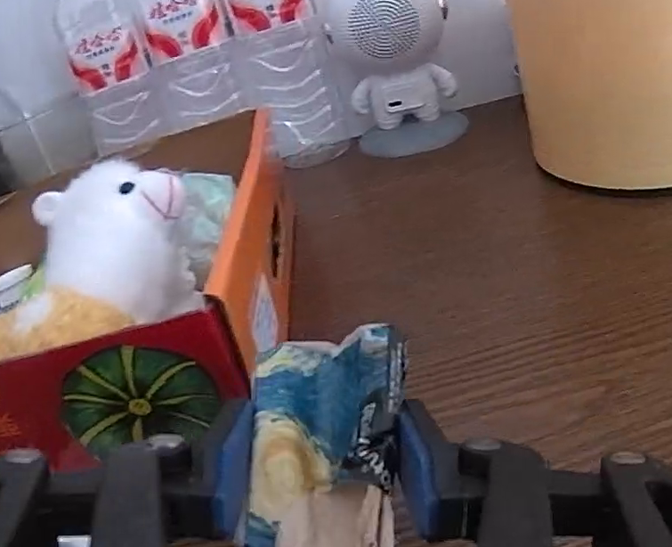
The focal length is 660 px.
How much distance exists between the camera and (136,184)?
0.258m

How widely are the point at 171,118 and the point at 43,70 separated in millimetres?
136

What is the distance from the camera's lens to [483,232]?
334mm

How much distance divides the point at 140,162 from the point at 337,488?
319 mm

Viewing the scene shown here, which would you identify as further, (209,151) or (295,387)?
(209,151)

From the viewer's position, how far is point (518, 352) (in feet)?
0.812

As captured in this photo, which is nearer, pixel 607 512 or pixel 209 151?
pixel 607 512

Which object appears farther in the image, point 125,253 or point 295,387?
point 125,253

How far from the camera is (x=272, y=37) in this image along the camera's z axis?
0.438m

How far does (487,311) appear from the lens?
0.275 metres

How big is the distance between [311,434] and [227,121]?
29.0 centimetres

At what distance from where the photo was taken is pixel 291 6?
16.91 inches

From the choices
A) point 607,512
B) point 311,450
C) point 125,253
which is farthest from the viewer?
point 125,253

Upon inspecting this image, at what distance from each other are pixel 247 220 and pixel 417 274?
0.335ft

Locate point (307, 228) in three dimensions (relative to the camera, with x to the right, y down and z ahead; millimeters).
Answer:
(-17, -27, 398)

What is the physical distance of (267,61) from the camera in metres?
0.447

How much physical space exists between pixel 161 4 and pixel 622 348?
368 millimetres

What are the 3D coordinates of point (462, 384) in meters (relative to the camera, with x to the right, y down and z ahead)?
(0.047, 0.041, 0.242)

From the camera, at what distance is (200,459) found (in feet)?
0.343

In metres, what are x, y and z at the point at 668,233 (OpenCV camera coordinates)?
(0.156, -0.018, 0.283)

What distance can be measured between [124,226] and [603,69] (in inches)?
9.33

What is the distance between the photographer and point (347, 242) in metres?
0.366

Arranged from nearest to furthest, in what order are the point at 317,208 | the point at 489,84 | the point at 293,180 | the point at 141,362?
the point at 141,362
the point at 317,208
the point at 293,180
the point at 489,84
